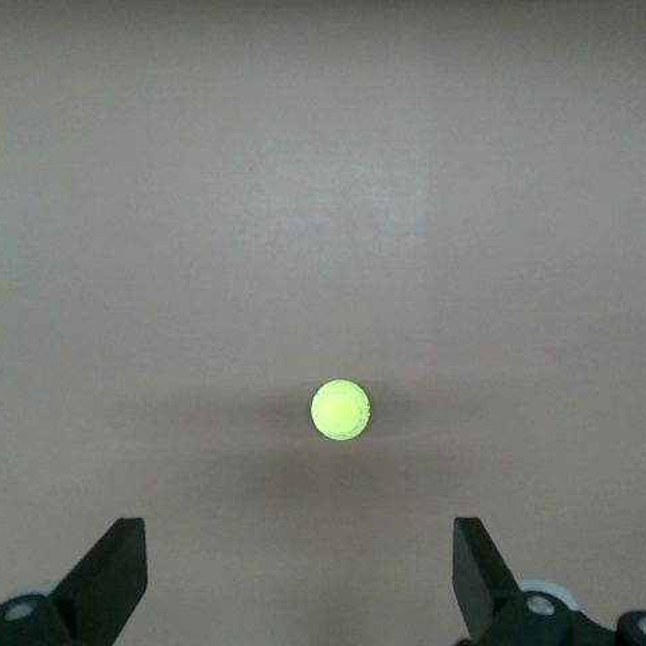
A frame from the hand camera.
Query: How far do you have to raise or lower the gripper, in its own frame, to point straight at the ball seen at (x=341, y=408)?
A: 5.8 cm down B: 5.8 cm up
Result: A: 5.8 cm down
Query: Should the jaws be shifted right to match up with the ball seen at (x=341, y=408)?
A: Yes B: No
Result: A: Yes
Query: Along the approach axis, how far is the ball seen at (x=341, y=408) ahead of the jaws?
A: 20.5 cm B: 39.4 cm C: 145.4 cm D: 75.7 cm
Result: B: 39.4 cm
